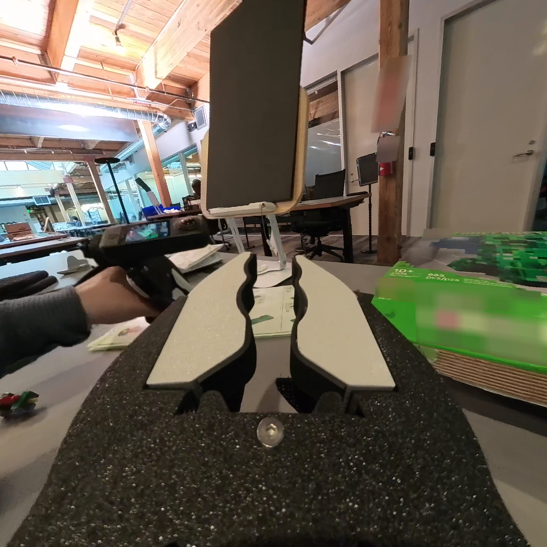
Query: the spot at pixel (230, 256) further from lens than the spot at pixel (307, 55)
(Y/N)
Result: N
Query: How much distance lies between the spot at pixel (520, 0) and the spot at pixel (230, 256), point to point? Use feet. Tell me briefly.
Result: About 12.5 ft apart.
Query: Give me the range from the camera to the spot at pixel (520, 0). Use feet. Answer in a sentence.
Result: I'd estimate 7.1 ft.
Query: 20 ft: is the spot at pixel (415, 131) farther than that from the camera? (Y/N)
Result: N
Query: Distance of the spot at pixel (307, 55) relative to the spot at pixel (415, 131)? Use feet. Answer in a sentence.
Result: That's roughly 6.8 ft.
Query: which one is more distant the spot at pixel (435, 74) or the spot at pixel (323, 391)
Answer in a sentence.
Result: That would be the spot at pixel (435, 74).
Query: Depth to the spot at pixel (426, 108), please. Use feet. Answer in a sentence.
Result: It's 9.3 ft away.
